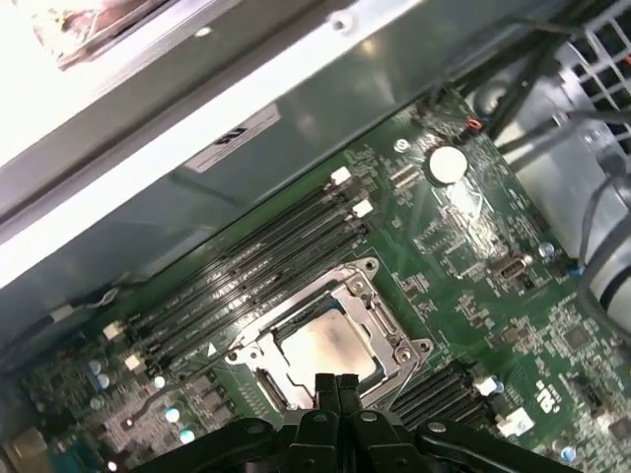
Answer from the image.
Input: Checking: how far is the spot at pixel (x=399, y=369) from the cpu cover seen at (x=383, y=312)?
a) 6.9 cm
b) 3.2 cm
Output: b)
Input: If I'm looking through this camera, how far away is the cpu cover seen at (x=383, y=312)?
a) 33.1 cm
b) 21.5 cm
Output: b)
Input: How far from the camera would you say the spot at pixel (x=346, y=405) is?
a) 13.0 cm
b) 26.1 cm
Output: a)
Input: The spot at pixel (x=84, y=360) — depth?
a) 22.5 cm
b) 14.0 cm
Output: a)
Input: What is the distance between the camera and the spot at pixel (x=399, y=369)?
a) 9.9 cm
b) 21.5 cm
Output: b)
